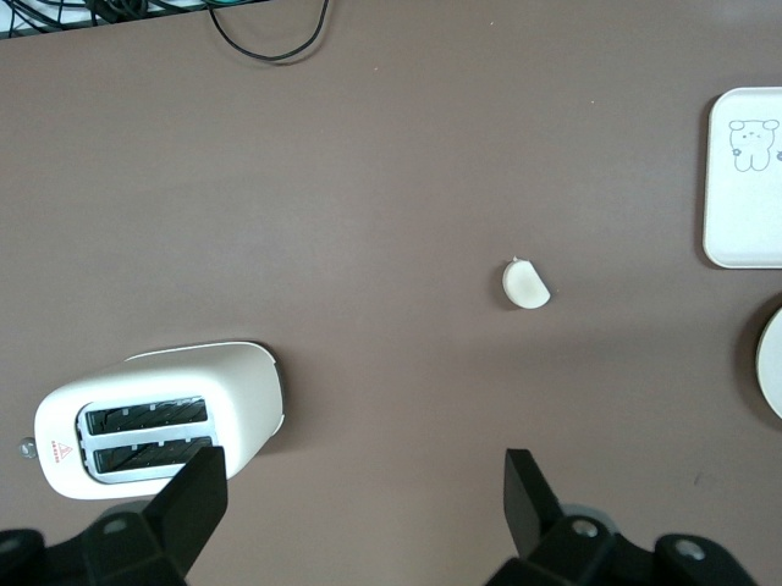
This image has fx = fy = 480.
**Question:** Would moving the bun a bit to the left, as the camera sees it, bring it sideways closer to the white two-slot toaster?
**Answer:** yes

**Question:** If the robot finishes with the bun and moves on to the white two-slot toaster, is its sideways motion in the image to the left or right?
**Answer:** left

